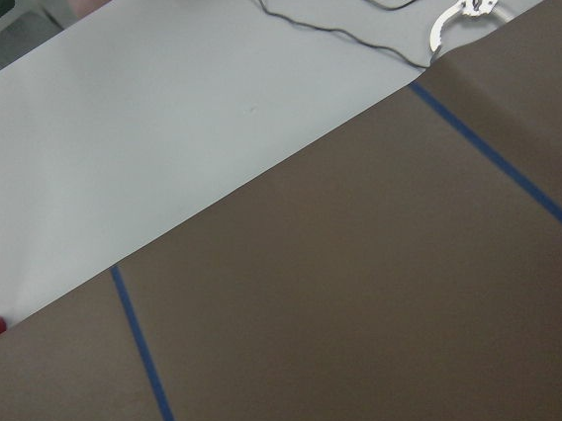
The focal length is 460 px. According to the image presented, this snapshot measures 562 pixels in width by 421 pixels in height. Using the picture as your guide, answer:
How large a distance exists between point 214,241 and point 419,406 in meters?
0.252

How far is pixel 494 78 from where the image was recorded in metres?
0.493

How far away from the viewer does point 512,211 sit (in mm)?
422

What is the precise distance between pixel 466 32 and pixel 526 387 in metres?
0.504

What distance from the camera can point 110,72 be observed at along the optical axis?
2.782 ft

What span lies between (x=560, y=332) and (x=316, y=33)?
568 millimetres

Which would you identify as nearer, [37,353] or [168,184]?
[37,353]

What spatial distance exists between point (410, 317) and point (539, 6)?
38.4 cm

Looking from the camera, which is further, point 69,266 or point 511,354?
point 69,266

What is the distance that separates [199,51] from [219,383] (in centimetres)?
59.4

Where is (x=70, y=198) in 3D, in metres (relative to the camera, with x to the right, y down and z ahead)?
(-0.333, -0.020, 0.721)

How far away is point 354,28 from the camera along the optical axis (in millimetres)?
735

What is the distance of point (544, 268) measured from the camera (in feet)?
1.285

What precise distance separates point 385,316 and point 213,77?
520 mm

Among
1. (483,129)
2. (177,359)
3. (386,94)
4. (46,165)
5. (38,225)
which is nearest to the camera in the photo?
(177,359)

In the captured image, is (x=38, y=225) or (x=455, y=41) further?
(x=38, y=225)

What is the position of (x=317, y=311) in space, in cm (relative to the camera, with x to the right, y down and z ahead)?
(3.3, 9.4, 42.5)

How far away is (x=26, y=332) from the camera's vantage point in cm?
49.8

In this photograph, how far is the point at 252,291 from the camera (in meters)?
0.451

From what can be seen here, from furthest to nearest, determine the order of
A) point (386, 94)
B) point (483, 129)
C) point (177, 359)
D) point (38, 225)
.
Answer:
point (38, 225)
point (386, 94)
point (483, 129)
point (177, 359)

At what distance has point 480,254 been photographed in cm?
41.1

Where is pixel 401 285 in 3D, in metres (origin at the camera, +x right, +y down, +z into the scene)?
(0.108, 0.067, 0.417)

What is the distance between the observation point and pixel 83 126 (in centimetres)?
79.7
